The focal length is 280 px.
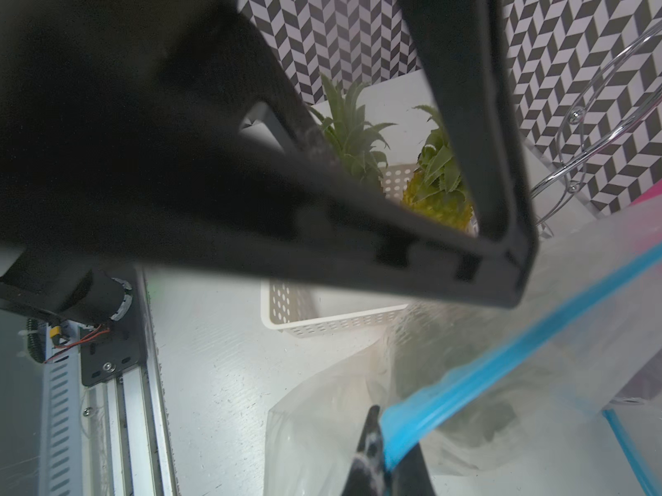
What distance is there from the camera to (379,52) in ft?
2.011

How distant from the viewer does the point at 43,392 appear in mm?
394

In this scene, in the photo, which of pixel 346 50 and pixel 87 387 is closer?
pixel 87 387

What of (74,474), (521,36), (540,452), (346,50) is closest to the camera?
(540,452)

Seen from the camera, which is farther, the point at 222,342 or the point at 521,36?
the point at 521,36

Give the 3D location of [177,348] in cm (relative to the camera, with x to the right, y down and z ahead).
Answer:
(-20.3, 12.7, 39.8)

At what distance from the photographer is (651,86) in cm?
32.5

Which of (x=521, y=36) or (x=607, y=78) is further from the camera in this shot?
(x=521, y=36)

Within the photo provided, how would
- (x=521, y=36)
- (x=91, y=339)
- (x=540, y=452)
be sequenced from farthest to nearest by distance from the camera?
(x=521, y=36), (x=91, y=339), (x=540, y=452)

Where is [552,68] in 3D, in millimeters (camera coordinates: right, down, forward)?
(375, -283, 435)

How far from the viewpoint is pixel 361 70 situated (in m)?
0.628

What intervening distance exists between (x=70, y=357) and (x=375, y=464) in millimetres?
497

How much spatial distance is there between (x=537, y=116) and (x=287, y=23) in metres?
0.484

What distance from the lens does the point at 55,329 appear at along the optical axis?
1.355ft

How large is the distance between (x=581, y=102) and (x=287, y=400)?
1.996 feet

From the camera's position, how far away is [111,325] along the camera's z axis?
1.345ft

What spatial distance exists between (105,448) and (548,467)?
510mm

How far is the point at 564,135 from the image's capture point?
45.3cm

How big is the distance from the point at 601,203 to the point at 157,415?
730 millimetres

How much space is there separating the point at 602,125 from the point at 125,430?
77.3 centimetres

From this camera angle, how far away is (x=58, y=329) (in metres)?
0.413

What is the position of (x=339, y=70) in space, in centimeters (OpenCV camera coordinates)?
(2.4, -35.5, 60.9)

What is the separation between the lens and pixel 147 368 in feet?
1.267
